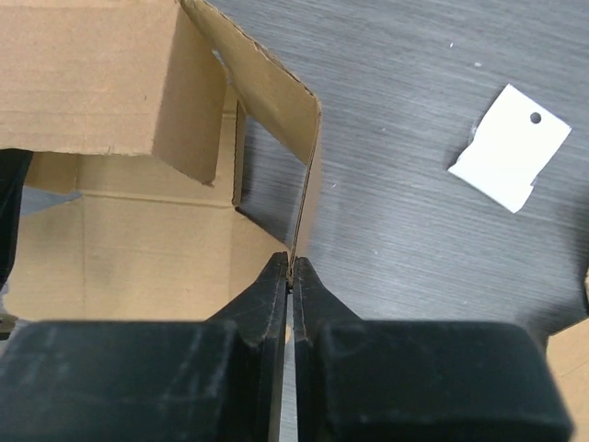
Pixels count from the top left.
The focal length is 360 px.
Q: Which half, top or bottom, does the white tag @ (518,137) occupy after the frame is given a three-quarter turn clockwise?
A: top
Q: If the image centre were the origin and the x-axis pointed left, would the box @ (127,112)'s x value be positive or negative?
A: positive
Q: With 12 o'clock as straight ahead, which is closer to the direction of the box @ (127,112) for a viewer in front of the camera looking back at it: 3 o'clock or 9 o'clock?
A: 3 o'clock
